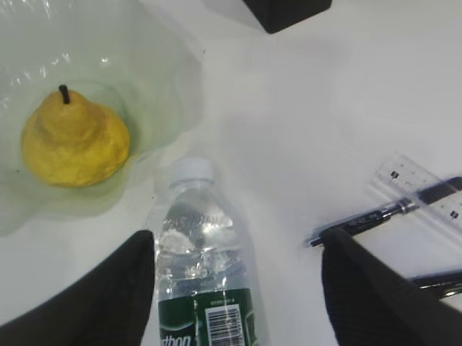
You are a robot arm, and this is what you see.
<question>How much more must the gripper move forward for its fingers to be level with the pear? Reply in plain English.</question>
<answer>Roughly 122 mm ahead of the tips.</answer>
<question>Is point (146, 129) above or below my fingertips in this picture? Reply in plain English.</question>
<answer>In the picture, point (146, 129) is above the fingertips.</answer>
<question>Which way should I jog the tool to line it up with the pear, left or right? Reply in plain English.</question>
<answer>Confirmed: left.</answer>
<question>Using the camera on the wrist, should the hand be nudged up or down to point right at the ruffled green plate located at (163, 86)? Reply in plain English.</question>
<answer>Looks like up.</answer>
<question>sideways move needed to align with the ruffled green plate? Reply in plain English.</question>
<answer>60 mm left, more or less.</answer>
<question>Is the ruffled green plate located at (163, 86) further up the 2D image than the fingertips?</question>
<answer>Yes.</answer>
